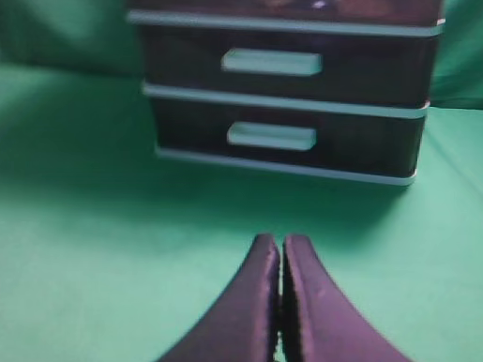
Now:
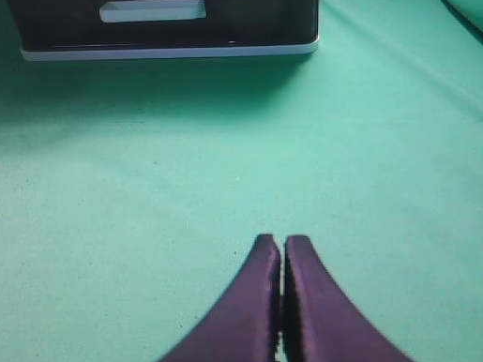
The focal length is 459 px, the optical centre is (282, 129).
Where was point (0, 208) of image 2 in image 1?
[133, 316]
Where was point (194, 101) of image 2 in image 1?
[296, 226]
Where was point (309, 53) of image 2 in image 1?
[406, 186]
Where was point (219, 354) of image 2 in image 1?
on the gripper
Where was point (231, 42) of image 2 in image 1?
[336, 167]
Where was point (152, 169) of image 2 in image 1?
hidden
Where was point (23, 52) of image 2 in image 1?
[157, 147]
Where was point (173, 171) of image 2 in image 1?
hidden
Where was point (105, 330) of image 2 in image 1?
out of view
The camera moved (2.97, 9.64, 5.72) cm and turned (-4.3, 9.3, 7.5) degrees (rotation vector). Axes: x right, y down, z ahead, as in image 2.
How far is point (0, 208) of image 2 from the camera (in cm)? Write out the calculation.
Match in image 1: (133, 316)
Lens distortion: small
Without the rotation = (133, 316) rotated by (4.3, -9.3, -7.5) degrees = (77, 311)
Parallax in y = 311 - 208 = 103 px
Pixels from centre = 311 - 129 = 182 px
Depth = (focal length × move down - pixels from centre × move ahead) / parallax = (459 × 9.64 - 182 × 5.72) / 103 = (4424.76 - 1041.04) / 103 = 3383.72 / 103 = 32.9 cm
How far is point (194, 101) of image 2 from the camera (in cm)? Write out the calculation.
Match in image 1: (296, 226)
Lens distortion: small
Without the rotation = (296, 226) rotated by (4.3, -9.3, -7.5) degrees = (232, 193)
Parallax in y = 193 - 101 = 92 px
Pixels from centre = 193 - 129 = 64 px
Depth = (focal length × move down - pixels from centre × move ahead) / parallax = (459 × 9.64 - 64 × 5.72) / 92 = (4424.76 - 366.08) / 92 = 4058.68 / 92 = 44.1 cm
